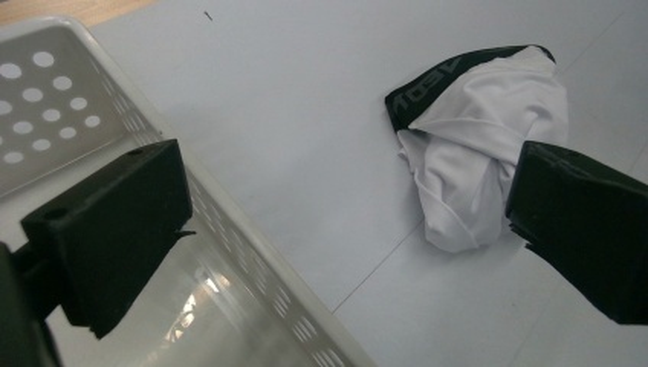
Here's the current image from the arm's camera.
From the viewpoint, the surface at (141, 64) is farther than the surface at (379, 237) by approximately 43mm.
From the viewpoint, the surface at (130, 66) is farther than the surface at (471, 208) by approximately 69mm.
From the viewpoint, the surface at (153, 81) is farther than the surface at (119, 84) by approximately 110mm.
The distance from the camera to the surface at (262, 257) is 121mm.
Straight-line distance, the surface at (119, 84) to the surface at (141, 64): 137mm.
